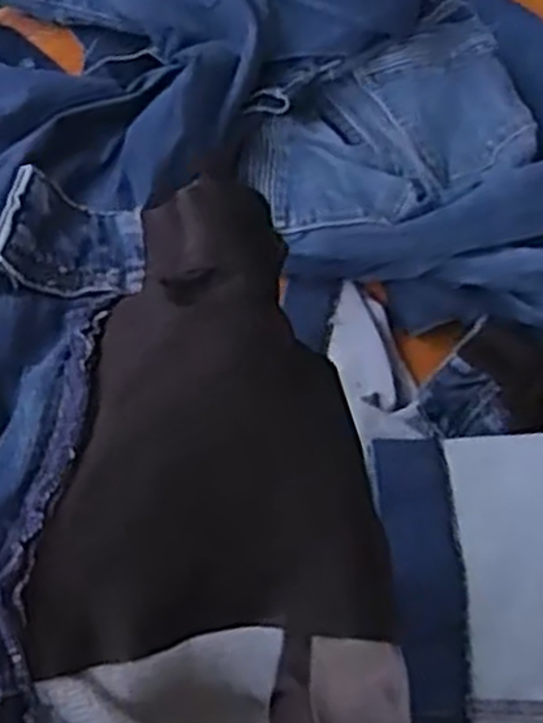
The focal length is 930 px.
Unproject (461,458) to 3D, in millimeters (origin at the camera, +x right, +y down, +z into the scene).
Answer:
(117, 58, 642)

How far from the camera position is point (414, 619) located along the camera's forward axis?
60.9cm

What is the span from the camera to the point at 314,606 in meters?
0.313

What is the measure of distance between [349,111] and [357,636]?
57.5cm

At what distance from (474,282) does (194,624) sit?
20.79 inches

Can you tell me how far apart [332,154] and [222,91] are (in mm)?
103

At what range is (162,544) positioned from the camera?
0.874 feet

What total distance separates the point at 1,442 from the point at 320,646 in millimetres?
122

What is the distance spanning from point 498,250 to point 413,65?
191 millimetres

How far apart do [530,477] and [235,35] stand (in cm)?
39.7

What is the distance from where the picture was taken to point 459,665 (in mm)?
632

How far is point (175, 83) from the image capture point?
0.705 meters

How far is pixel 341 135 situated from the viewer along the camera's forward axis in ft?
2.549

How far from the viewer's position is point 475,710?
2.076 ft

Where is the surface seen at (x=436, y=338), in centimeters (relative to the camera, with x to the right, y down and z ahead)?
(13.6, -2.4, 82.8)

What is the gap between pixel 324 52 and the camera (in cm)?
79.2

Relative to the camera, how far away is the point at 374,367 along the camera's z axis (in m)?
0.783

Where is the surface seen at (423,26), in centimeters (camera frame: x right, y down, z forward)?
(13.7, -30.4, 83.7)
